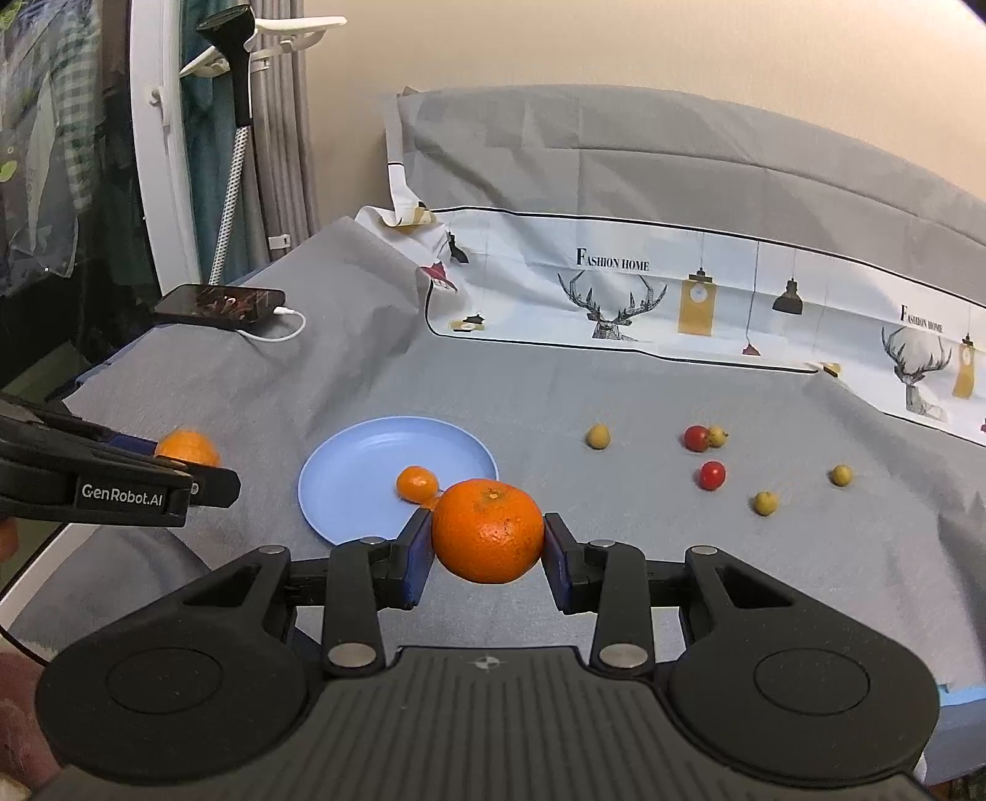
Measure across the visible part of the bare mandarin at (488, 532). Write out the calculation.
True size ≈ 3.2 cm
Edges: (473, 479), (502, 583)
Size in the image = √((502 - 473)² + (583 - 479)²) = 108 px
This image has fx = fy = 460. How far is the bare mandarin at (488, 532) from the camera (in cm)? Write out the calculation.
Depth = focal length · true size / size in the image = 460 · 3.2 / 108 = 13.6 cm
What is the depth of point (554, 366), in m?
0.67
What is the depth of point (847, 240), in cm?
57.0
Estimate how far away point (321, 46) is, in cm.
83.9
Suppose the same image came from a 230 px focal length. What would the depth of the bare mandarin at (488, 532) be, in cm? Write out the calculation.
Depth = focal length · true size / size in the image = 230 · 3.2 / 108 = 6.8 cm
